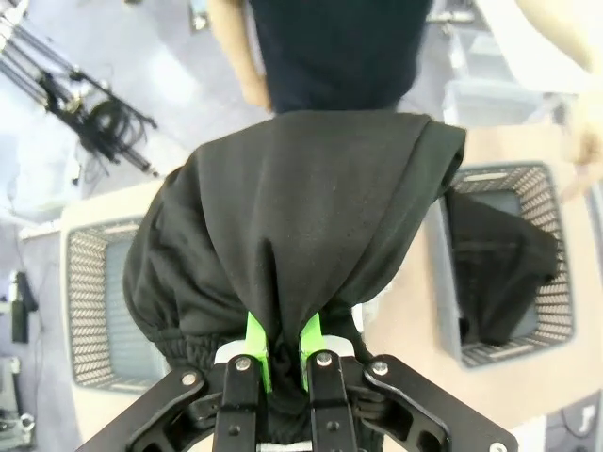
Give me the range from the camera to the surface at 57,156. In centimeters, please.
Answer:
169.9 cm
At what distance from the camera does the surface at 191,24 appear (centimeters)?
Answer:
188.4 cm
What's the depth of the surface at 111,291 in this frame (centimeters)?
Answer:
64.0 cm
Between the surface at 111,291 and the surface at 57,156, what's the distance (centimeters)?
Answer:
164.5 cm
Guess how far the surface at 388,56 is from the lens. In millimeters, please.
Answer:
549 mm
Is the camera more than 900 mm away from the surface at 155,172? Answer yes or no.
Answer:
yes
